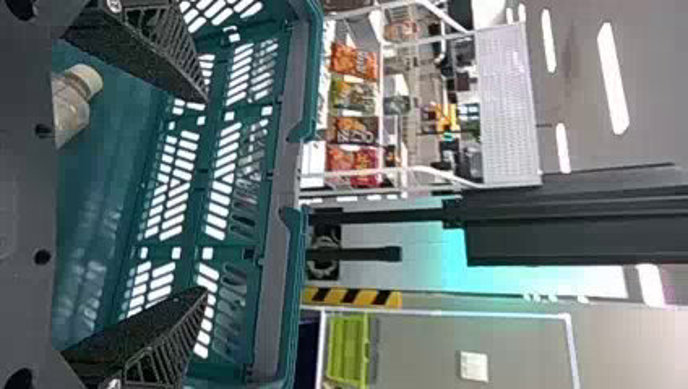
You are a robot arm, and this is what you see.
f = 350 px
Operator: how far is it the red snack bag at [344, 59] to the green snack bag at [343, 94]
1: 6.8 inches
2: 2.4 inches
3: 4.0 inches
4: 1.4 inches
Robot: 1
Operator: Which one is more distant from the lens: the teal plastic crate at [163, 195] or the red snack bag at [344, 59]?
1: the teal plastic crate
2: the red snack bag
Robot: 2
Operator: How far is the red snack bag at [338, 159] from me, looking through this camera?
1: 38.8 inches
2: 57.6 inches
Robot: 2
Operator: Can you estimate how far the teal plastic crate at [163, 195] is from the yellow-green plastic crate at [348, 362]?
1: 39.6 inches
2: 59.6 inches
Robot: 2
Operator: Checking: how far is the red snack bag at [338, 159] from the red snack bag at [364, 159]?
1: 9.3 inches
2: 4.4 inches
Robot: 2
